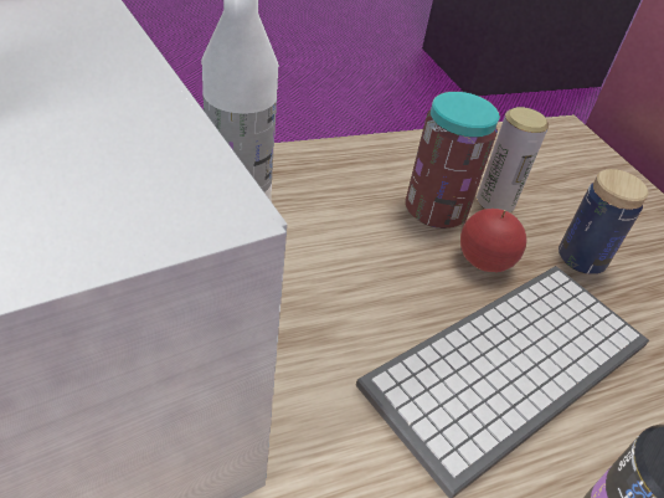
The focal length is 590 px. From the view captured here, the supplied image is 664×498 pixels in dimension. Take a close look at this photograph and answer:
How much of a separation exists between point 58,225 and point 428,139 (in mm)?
472

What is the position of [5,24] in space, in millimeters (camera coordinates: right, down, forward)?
(-223, -154, 415)

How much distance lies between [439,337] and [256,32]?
34.7 centimetres

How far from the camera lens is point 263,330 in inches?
13.30

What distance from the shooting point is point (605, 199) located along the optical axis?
640 mm

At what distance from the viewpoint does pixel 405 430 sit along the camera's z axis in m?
0.513

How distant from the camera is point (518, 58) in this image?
2380 mm

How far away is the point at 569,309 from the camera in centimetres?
63.7

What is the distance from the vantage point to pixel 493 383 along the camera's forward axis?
556mm

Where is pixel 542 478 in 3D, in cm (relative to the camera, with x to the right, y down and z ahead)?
(18.3, 19.9, 50.9)

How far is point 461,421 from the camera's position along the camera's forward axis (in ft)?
1.712

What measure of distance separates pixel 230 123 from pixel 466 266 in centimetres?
31.3

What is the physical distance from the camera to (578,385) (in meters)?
0.568

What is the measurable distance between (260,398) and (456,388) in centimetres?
23.2

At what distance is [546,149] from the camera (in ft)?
2.982

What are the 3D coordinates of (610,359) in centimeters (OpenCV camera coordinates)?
(28.5, 11.3, 59.6)

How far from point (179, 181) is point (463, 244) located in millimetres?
428
